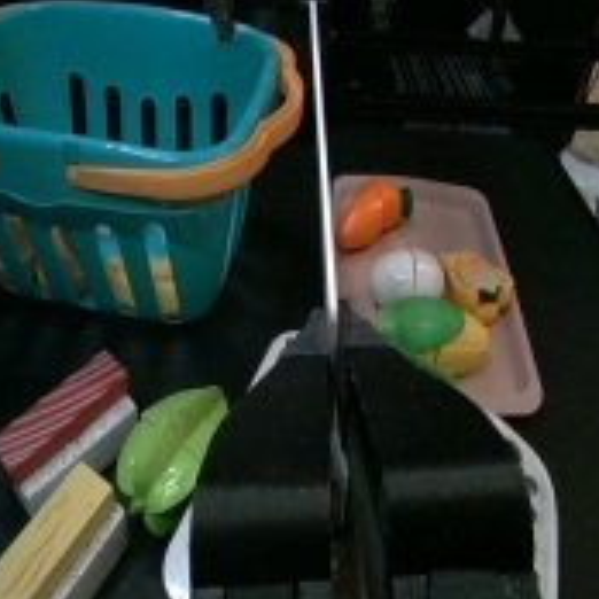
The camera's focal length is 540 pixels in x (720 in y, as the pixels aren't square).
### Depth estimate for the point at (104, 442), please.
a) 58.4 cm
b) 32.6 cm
b

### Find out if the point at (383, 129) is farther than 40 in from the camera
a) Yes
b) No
b

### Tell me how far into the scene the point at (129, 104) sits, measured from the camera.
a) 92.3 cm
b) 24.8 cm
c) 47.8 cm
c

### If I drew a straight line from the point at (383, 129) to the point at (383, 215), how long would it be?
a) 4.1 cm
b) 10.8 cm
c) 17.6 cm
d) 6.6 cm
c

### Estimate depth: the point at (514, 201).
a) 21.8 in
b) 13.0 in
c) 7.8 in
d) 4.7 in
a

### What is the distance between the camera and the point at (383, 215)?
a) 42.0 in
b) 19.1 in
b

